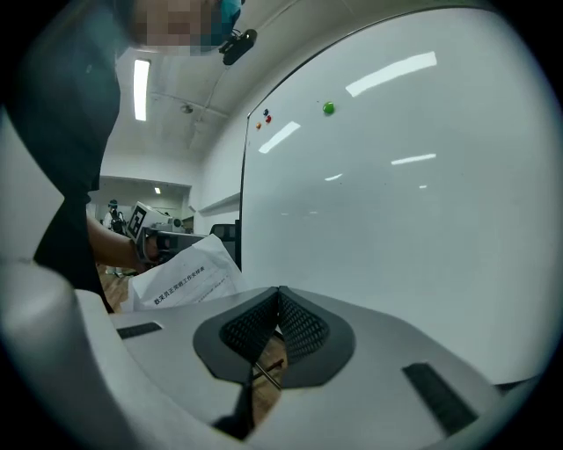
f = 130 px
Pixel (199, 113) appears at a camera distance of 159.4cm.
Pixel (288, 243) appears at a camera distance of 35.6cm.
Pixel (185, 130) appears at a camera distance of 191.8cm.
Pixel (196, 203) appears at a camera distance of 283.9cm.
